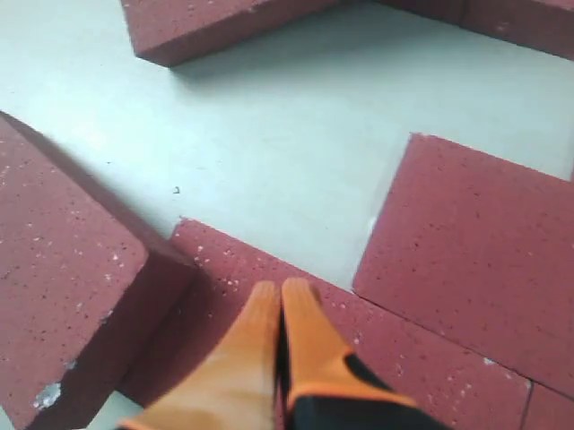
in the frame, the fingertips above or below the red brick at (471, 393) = above
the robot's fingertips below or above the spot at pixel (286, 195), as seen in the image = below
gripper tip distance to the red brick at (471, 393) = 19 centimetres
